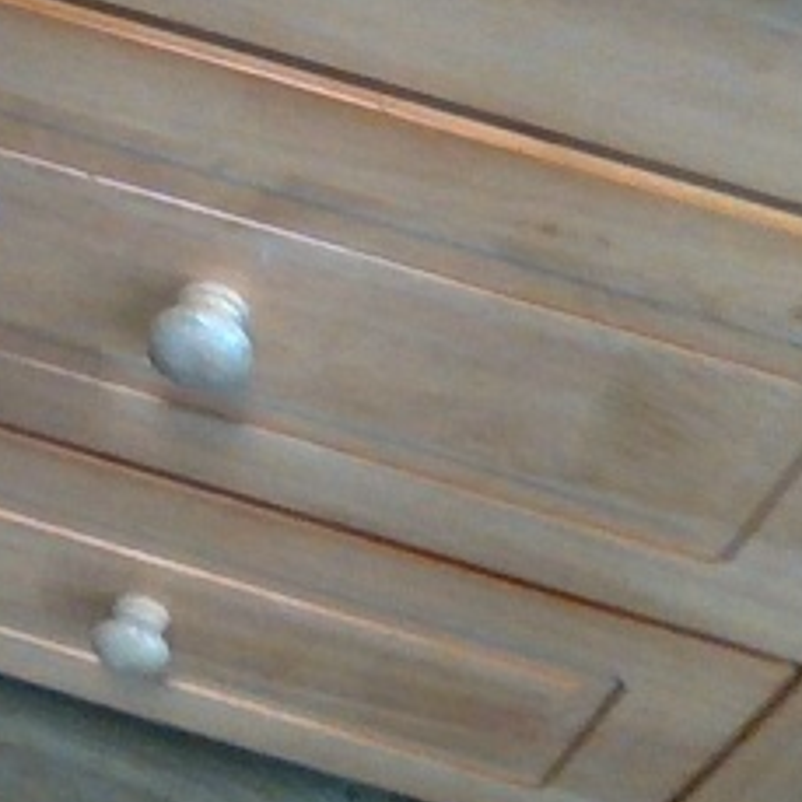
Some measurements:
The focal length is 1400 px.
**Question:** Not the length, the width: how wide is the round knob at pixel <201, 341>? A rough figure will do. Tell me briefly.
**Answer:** The real width of the round knob at pixel <201, 341> is roughly 1 inch.

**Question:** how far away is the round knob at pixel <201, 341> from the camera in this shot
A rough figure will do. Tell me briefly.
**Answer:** The round knob at pixel <201, 341> has a depth from the camera of 13 inches.

